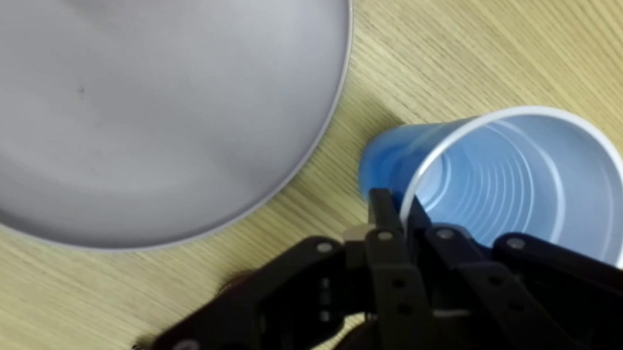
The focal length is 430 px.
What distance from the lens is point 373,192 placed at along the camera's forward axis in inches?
6.48

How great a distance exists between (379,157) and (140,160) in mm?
142

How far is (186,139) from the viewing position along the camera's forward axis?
25.8cm

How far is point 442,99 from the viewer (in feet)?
0.900

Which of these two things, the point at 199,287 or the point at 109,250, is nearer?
the point at 109,250

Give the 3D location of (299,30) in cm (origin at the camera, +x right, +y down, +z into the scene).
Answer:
(-0.7, -8.3, 24.8)

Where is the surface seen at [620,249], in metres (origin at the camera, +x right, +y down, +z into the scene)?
(0.115, 0.028, 0.160)

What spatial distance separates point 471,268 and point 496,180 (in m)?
0.136

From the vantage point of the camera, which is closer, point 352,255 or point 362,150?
point 352,255

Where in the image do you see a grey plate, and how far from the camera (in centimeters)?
(169, 110), 25.3 centimeters

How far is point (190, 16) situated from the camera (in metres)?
0.241

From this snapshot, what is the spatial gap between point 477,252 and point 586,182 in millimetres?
83

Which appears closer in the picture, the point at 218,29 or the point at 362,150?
the point at 218,29

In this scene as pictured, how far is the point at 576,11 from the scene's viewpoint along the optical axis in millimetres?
270

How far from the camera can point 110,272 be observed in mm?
278

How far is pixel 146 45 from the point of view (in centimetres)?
24.3

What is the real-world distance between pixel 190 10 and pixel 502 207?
0.198 metres

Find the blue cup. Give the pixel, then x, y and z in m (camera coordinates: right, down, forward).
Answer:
(498,163), at (0.095, -0.006, 0.219)

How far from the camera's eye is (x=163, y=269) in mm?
282
